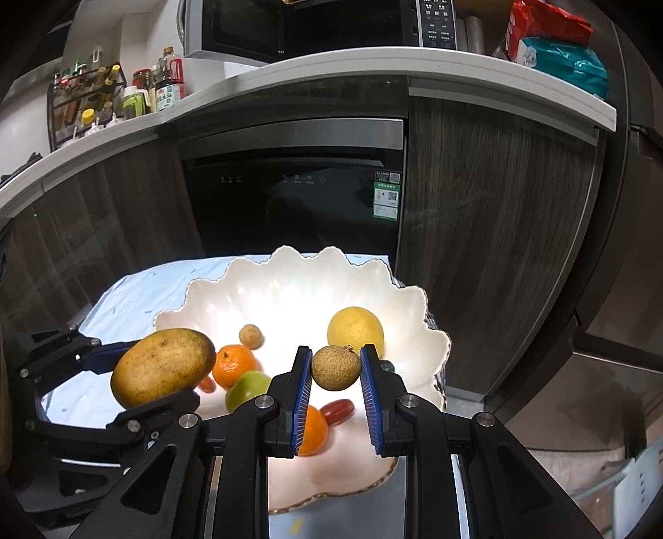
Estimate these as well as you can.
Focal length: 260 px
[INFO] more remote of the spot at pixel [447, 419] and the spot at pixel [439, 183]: the spot at pixel [439, 183]
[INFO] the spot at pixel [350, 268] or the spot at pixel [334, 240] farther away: the spot at pixel [334, 240]
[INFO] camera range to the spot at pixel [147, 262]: 58.0 centimetres
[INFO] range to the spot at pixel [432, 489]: 4.3 centimetres
